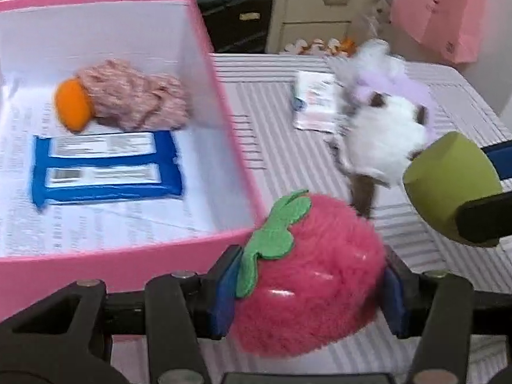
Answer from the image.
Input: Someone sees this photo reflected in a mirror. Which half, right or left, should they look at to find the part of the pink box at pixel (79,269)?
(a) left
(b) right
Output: (b) right
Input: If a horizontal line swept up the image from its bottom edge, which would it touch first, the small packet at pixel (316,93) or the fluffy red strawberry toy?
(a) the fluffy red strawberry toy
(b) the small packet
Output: (a) the fluffy red strawberry toy
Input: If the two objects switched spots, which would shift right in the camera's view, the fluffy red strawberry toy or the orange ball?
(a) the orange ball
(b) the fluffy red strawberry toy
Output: (a) the orange ball
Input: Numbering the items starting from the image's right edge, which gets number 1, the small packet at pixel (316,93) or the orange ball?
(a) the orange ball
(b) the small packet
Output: (b) the small packet
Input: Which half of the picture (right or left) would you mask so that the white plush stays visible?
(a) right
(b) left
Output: (b) left
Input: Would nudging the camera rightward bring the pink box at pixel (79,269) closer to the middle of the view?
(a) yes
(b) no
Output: (b) no
